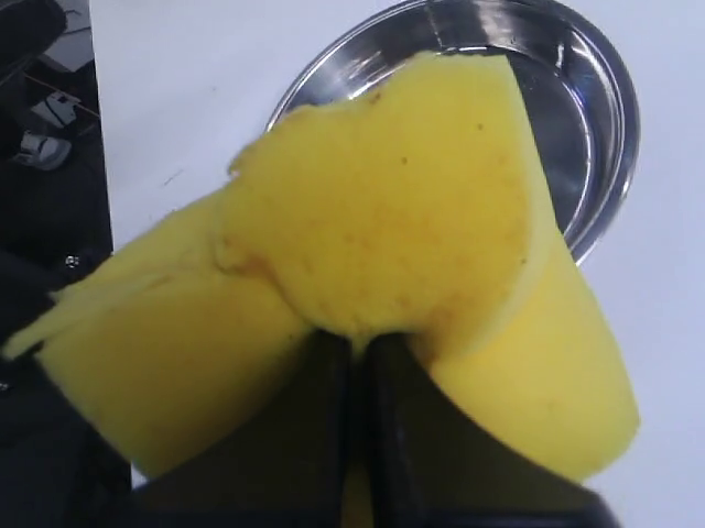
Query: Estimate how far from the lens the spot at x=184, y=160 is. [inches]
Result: 17.2 inches
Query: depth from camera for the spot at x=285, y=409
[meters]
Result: 0.080 meters
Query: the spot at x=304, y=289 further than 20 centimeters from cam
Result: no
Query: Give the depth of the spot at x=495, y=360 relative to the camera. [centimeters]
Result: 11.3 centimeters
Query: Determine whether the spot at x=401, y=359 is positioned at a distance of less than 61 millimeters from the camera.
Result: no
